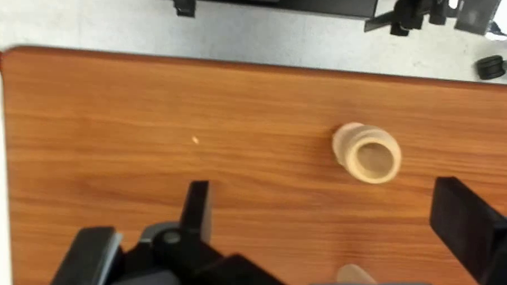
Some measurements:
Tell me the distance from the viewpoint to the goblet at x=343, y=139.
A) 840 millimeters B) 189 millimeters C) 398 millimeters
C)
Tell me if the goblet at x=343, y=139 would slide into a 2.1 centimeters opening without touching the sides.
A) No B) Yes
A)
